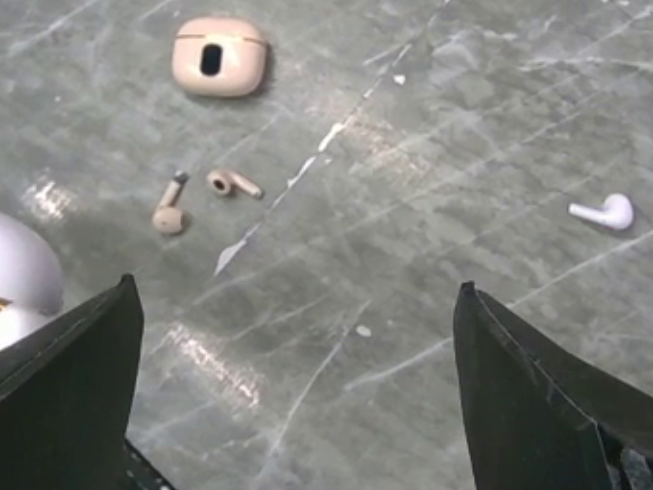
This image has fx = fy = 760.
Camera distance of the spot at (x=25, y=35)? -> 468 mm.
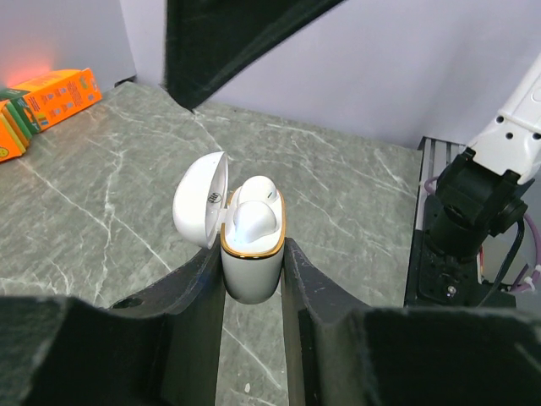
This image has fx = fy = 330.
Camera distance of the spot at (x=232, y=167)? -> 577 mm.
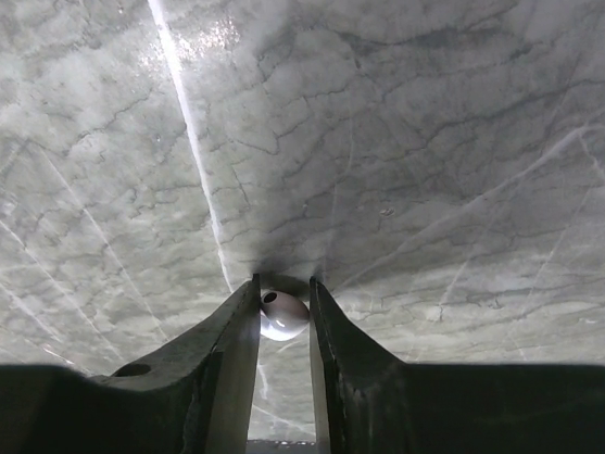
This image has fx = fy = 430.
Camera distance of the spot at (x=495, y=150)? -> 94 mm.
